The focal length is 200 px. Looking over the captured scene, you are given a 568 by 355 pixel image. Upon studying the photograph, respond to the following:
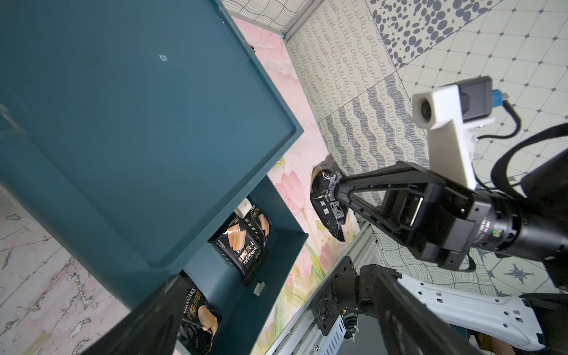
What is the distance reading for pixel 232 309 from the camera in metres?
0.294

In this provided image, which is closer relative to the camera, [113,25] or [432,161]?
[113,25]

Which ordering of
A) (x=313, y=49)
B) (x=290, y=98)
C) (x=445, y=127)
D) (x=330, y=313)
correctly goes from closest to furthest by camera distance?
(x=445, y=127) < (x=330, y=313) < (x=290, y=98) < (x=313, y=49)

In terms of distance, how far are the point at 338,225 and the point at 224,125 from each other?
5.59 inches

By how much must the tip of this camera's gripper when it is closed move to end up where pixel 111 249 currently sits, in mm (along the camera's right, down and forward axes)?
(-75, -18, -6)

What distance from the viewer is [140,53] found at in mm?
130

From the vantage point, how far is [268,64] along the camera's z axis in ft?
2.012

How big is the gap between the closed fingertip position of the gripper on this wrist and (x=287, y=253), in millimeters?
248

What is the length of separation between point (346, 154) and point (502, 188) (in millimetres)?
548

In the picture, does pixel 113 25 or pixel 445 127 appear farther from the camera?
pixel 445 127

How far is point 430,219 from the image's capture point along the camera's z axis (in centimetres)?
18.0

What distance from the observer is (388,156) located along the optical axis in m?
0.644

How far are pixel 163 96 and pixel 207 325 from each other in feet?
0.836

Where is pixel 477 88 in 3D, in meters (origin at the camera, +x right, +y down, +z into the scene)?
(0.159, -0.064, 0.160)

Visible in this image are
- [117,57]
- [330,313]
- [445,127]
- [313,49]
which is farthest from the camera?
[313,49]

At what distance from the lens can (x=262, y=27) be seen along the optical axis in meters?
0.682

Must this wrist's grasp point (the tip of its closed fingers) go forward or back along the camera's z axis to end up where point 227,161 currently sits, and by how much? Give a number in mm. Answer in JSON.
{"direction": "forward", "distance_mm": 54}

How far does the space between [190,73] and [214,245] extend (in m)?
0.220

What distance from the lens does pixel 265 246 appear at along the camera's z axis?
0.349m

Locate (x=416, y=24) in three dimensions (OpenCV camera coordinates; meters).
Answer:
(0.365, -0.373, 0.531)

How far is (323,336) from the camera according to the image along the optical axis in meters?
0.430

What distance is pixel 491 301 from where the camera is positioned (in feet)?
1.146

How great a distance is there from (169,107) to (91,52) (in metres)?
0.045

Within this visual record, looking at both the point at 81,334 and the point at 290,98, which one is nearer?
the point at 81,334

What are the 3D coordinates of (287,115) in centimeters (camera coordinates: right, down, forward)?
(0.8, -5.6, 20.7)

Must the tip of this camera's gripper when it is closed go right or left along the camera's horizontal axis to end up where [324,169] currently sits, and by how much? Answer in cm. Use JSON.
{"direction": "right", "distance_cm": 4.4}

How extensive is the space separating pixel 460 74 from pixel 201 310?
2.358 ft
